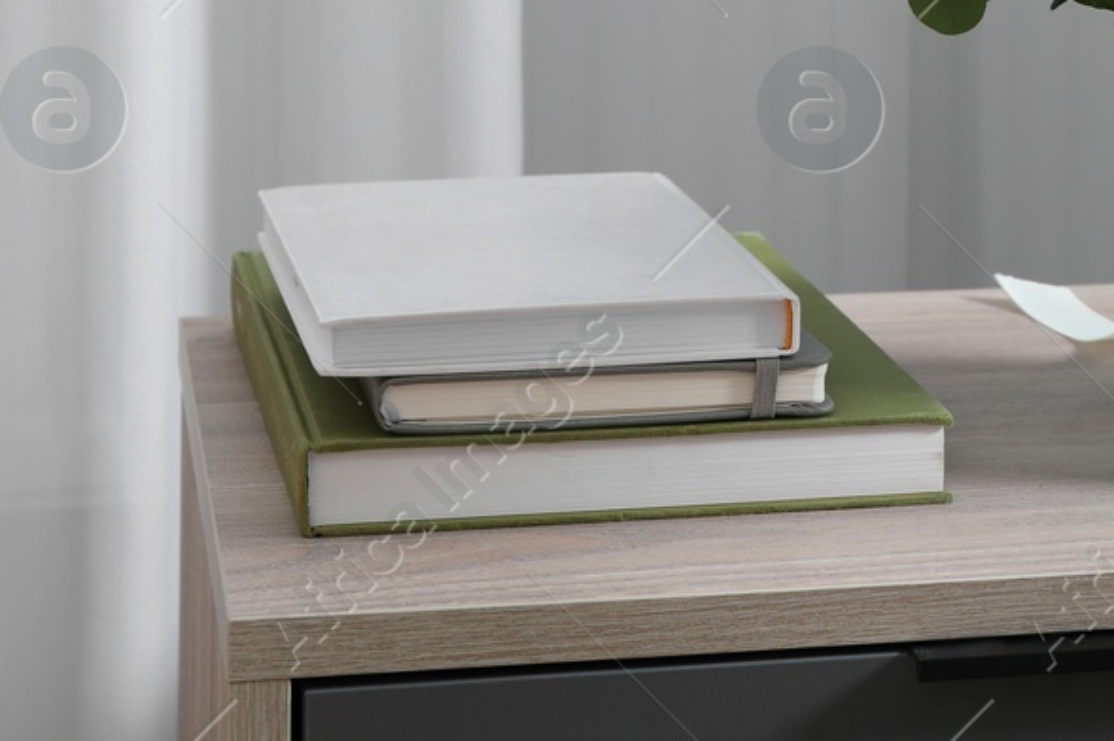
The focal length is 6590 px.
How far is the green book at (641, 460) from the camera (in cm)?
189.5
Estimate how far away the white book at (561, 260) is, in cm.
192.0
